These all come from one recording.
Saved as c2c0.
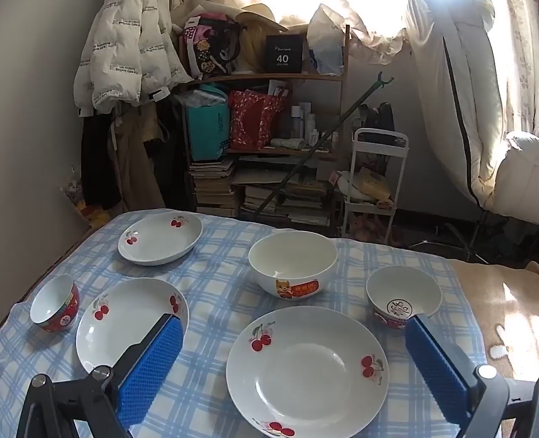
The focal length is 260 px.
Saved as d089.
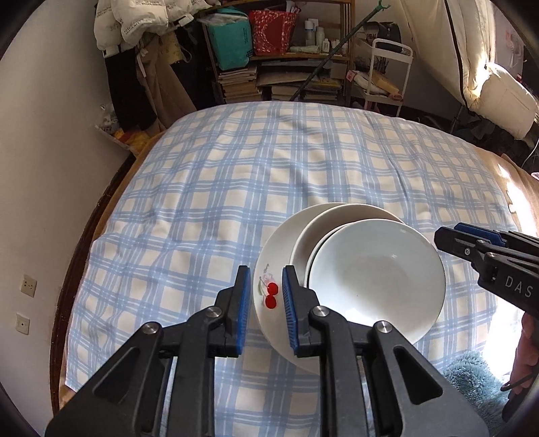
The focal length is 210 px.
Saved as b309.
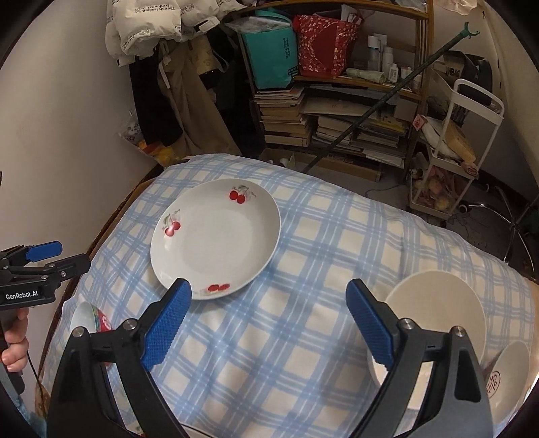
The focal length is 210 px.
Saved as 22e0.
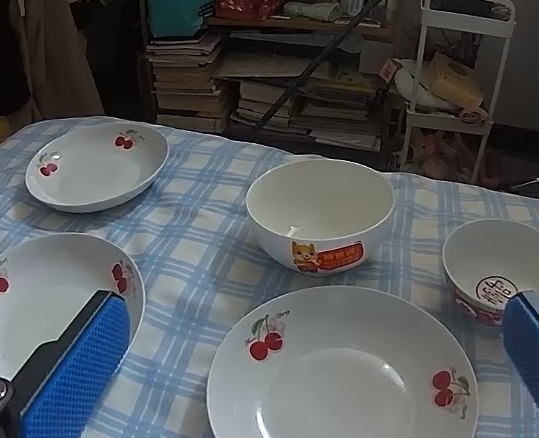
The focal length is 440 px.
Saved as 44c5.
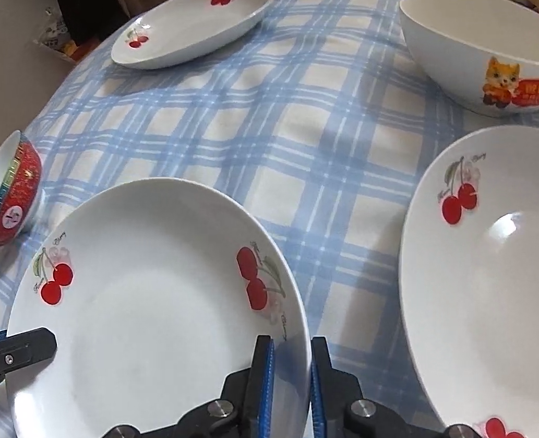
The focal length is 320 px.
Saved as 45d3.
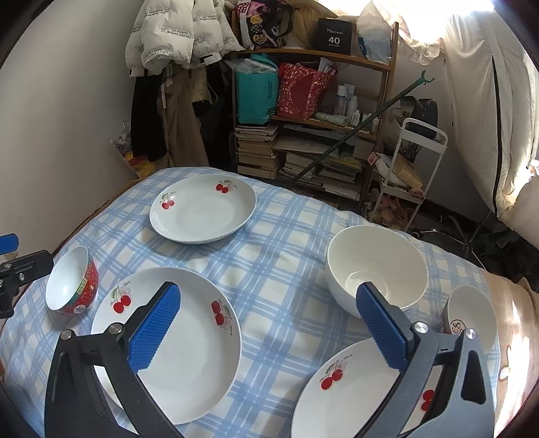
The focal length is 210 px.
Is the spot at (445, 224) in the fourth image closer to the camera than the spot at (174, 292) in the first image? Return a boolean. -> False
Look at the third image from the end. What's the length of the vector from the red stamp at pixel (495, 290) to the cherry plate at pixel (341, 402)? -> 6.9 inches
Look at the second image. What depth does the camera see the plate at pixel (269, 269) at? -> 8.1 inches
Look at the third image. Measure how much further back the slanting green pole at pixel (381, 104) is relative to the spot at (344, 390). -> 15.1 inches
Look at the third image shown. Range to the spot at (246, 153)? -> 38.4 inches
